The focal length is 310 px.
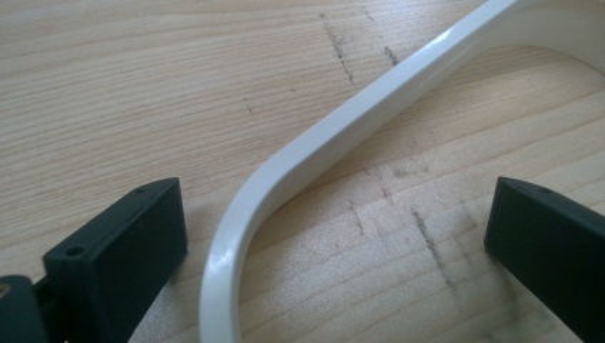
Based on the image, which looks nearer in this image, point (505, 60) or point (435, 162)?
point (435, 162)

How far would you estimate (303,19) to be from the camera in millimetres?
142

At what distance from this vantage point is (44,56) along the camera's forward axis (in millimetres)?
132

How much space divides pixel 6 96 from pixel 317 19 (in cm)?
13.3

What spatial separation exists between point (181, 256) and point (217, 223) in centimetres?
1.8

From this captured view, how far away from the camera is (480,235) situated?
99 mm

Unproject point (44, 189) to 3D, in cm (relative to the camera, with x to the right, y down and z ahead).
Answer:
(-8.9, 0.6, 10.6)

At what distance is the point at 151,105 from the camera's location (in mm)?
121

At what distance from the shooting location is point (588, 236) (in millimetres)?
59

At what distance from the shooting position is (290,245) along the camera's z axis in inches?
3.82

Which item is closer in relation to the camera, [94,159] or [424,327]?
[424,327]

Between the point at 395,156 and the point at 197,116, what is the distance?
0.076 metres

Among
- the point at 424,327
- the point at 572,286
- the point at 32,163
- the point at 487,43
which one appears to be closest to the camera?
the point at 572,286

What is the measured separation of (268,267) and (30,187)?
87 millimetres

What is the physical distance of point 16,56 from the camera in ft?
0.433

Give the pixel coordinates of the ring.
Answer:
[343,129]

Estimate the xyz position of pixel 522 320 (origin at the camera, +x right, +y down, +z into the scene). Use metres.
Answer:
(0.063, 0.043, 0.088)

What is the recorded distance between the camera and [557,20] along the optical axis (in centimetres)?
12.4
